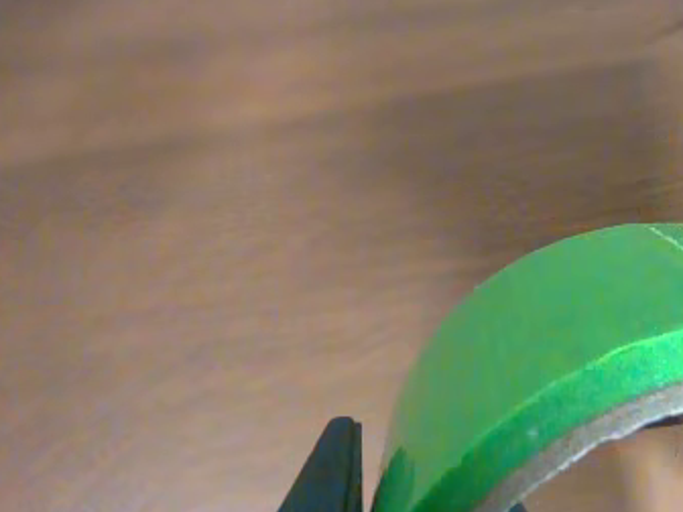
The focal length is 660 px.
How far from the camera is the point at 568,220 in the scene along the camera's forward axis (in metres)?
0.302

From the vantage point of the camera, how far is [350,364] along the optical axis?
31.3cm

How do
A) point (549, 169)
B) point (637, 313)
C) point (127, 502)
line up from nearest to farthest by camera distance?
point (637, 313) < point (549, 169) < point (127, 502)

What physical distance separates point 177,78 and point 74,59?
5.6 centimetres

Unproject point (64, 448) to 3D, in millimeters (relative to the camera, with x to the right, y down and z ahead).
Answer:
(-130, 90, 332)

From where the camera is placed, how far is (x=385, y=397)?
31.0 centimetres

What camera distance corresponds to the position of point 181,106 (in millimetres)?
335

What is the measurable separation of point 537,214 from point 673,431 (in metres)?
0.116

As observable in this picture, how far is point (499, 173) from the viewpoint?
308 millimetres

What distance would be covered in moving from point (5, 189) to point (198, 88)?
0.358 ft

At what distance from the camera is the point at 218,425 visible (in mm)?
321

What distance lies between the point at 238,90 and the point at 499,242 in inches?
5.86

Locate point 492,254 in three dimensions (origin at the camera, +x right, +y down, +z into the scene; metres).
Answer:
(0.072, -0.001, 0.306)

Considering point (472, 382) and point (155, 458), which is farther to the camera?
point (155, 458)

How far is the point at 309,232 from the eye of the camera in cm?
32.1

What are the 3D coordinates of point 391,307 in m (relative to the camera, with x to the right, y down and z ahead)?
(0.024, 0.024, 0.312)

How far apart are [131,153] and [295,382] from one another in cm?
14.0

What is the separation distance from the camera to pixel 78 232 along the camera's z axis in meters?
0.338

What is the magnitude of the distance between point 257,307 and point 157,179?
0.266 feet

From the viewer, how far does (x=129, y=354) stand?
0.330 meters

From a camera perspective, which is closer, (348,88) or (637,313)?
(637,313)

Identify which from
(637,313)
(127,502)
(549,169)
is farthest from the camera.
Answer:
(127,502)
